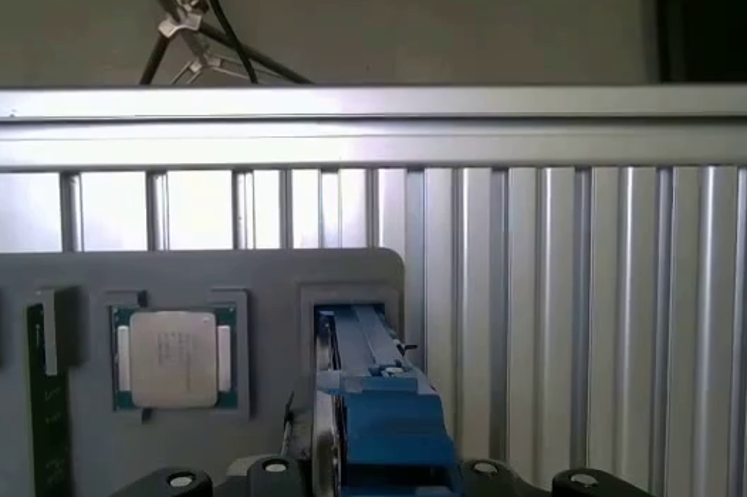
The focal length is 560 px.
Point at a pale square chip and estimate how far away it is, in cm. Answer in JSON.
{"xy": [172, 342], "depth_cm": 23.9}
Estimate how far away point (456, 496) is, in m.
0.094
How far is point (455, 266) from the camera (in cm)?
26.4
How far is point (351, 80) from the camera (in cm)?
102.7
